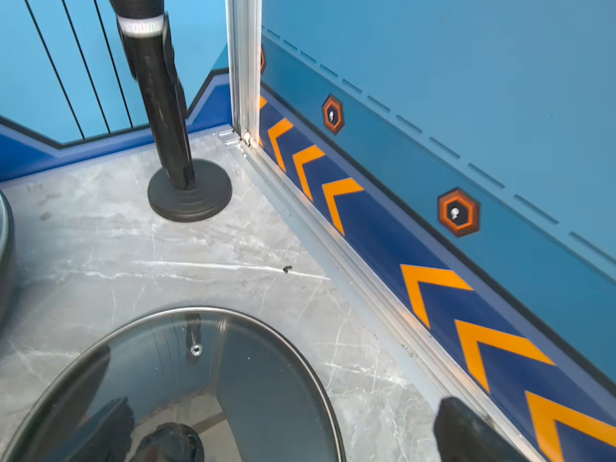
How far ahead of the fingertips is the lid located at 236,451, measured along the gripper's pointing direction, in cm? No need to be exact. Format: JSON Answer: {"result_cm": 9}
Gripper-frame vertical error to the lid located at 236,451, in cm? No need to be exact. Format: JSON Count down as positive. Answer: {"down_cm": 17}
Determine if the lid located at 236,451 is positioned left of the end effector. Format: JSON Answer: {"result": true}
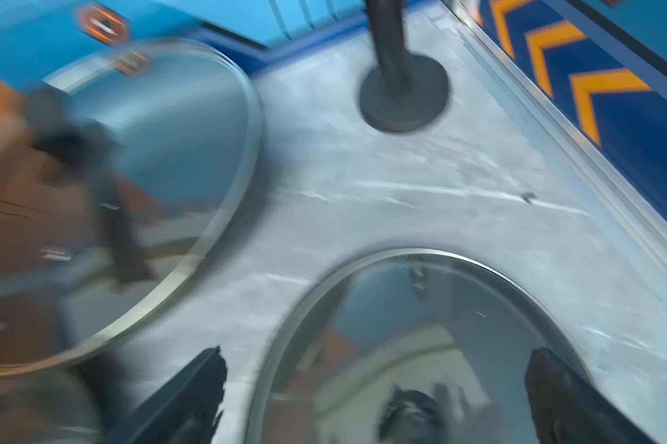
How far ahead of the fingertips is the lid located at 390,385, measured along the gripper's pointing direction, in cm? No need to be exact. Format: JSON Answer: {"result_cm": 9}
Gripper-frame vertical error to the lid located at 390,385, in cm? No need to be exact. Format: JSON Positive means down. Answer: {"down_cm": 15}
Determine if the lid located at 390,385 is positioned left of the end effector. Format: JSON Answer: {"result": false}
